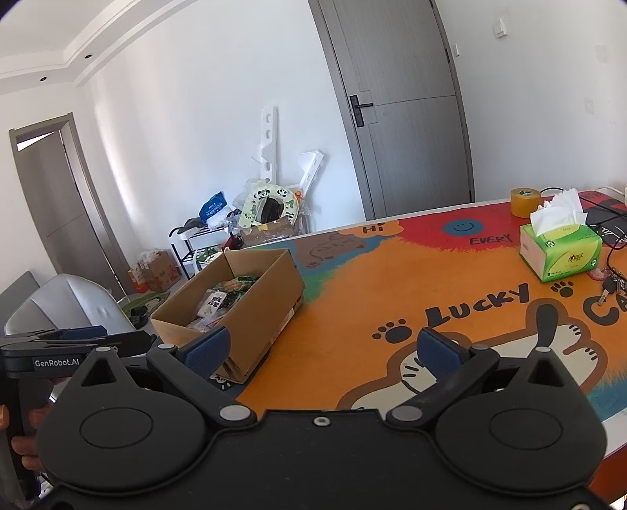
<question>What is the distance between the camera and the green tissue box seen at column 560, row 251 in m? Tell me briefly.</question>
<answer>Roughly 0.33 m.</answer>
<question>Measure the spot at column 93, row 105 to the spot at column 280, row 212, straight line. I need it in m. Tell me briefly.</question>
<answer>Looks like 2.25 m.</answer>
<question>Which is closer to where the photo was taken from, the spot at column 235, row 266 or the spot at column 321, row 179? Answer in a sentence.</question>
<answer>The spot at column 235, row 266 is closer to the camera.</answer>
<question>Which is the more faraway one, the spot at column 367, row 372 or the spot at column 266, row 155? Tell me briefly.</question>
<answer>the spot at column 266, row 155</answer>
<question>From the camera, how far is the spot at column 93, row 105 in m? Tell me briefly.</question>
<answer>1.88 m, roughly.</answer>
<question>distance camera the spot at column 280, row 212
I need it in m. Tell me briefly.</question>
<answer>About 1.95 m.</answer>
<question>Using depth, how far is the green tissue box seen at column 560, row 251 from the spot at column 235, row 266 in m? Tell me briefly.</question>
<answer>Roughly 0.55 m in a straight line.</answer>
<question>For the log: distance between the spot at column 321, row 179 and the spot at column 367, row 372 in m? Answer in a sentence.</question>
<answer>They're about 1.87 m apart.</answer>
